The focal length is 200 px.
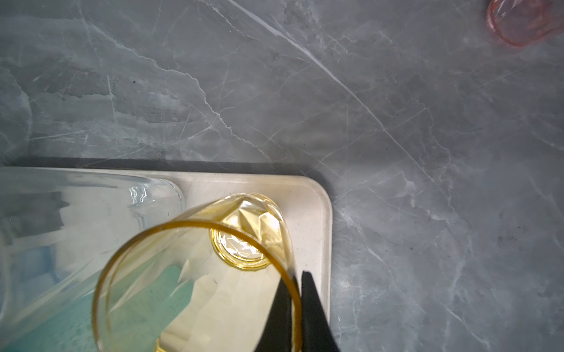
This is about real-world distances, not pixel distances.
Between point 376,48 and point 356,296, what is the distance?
0.250 meters

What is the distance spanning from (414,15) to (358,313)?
1.001 ft

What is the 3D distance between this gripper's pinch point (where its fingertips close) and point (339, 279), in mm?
143

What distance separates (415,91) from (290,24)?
151mm

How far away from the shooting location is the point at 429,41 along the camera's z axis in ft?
0.691

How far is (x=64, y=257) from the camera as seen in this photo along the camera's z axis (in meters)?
0.219

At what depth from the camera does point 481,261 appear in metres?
0.210

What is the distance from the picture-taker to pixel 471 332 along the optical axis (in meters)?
0.210

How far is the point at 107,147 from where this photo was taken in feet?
0.721

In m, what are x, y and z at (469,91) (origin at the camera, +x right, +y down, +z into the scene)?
(0.185, -0.078, 0.210)

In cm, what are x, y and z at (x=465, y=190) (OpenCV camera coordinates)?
(18.1, 2.1, 21.0)

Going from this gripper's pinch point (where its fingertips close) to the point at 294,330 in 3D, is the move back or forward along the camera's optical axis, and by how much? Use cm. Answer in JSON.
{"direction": "back", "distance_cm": 1.8}

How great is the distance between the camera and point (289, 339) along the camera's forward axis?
0.060m

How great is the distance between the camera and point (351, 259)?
0.699ft

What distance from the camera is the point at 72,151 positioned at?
0.725 ft

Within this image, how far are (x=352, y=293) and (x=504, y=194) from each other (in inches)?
7.42

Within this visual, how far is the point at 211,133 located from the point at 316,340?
0.672 ft

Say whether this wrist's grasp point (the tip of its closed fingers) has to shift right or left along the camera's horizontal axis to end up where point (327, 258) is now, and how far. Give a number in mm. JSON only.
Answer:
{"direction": "right", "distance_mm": 35}

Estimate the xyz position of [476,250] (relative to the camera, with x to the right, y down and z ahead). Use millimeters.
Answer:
(193, 81, 210)

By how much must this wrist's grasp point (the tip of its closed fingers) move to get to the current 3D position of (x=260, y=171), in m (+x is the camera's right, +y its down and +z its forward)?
(-0.036, -0.049, 0.121)

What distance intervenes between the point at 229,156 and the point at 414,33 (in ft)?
0.766

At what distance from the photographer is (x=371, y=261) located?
0.213m
